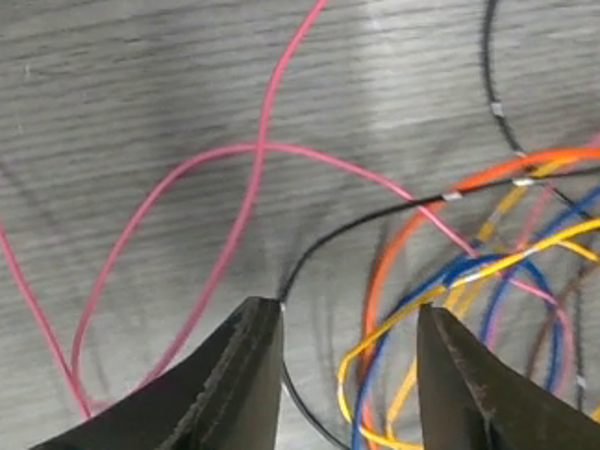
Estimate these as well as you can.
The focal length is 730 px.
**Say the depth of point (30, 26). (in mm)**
124 millimeters

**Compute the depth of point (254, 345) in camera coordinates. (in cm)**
11.2 centimeters

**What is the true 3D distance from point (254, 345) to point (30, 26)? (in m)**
0.065 meters

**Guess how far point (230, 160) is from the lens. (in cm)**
14.3 centimeters

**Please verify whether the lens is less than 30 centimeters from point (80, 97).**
yes

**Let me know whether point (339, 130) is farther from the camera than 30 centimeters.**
no

